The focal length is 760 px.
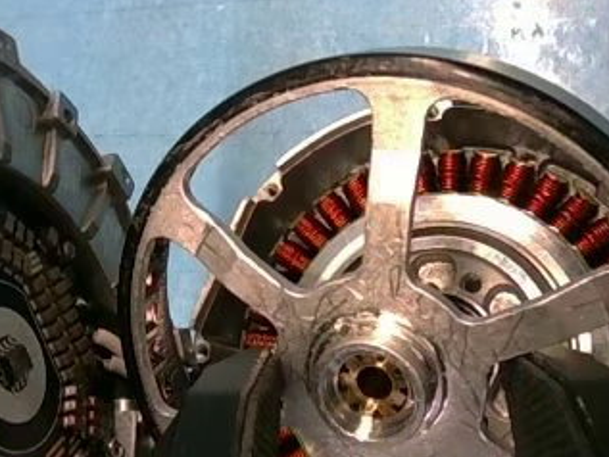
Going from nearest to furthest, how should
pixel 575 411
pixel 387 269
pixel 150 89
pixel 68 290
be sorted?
pixel 575 411 < pixel 387 269 < pixel 68 290 < pixel 150 89

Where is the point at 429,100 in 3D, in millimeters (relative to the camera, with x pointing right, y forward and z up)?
(15, 91, 15)

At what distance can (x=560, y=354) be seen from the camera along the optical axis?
0.284 feet

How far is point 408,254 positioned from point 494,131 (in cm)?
2.1

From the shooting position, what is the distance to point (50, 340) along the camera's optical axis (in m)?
0.11

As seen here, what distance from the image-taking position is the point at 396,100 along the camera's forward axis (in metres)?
0.09

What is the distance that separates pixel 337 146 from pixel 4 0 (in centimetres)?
18.5

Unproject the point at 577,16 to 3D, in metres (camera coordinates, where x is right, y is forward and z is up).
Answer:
(0.068, 0.189, 0.053)

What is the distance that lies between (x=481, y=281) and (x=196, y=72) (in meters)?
0.14

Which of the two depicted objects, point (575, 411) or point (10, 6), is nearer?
point (575, 411)

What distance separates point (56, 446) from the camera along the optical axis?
0.11 m

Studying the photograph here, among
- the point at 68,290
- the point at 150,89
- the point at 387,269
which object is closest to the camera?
the point at 387,269

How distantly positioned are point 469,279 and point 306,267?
0.03m

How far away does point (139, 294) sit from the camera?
12.1 centimetres

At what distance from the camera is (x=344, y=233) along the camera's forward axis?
0.12 m

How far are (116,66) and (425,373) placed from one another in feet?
0.57

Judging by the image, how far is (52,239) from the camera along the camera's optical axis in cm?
12.0

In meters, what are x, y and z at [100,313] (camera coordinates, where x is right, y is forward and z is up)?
(-0.032, 0.121, -0.014)

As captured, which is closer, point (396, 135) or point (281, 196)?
point (396, 135)

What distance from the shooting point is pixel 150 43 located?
237 millimetres

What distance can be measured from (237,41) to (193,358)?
12.7 centimetres

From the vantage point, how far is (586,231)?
10.1 cm

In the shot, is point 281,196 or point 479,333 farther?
point 281,196
